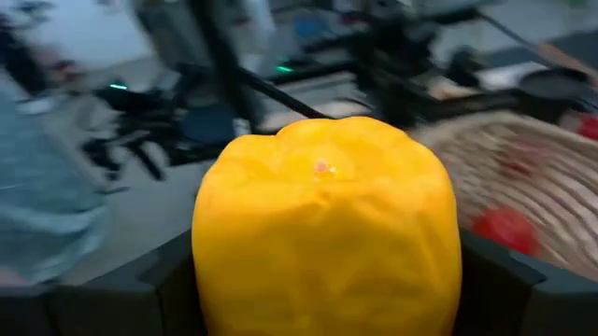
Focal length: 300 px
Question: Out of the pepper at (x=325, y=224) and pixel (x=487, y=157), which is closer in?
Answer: pepper at (x=325, y=224)

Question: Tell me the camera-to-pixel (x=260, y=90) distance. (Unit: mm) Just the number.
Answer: 697

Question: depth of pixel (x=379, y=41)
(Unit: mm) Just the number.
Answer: 552

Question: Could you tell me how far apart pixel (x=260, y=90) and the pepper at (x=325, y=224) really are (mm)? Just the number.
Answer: 671

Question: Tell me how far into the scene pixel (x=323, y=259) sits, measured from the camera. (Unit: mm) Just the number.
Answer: 63

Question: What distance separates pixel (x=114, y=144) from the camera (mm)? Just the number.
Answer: 654

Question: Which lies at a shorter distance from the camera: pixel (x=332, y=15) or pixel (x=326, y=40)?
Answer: pixel (x=326, y=40)

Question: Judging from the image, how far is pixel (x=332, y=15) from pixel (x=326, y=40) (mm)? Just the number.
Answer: 260

